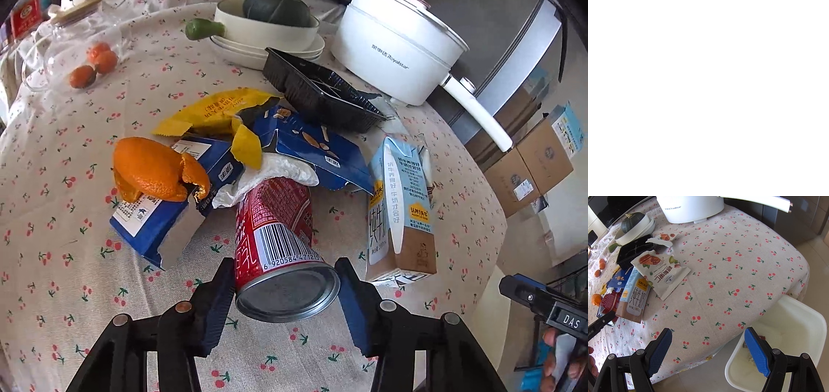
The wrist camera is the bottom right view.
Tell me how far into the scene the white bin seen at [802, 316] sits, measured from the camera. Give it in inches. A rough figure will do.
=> Close to 8 in.
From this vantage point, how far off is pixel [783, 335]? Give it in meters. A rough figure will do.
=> It's about 0.35 m away.
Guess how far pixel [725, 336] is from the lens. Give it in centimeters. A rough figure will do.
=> Roughly 15 cm from the viewpoint.
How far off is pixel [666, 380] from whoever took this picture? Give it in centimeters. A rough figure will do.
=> I'd estimate 41 cm.
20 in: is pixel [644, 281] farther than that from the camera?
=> no
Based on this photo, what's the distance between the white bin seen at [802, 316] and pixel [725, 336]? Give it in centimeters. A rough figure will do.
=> Looks like 23 cm.
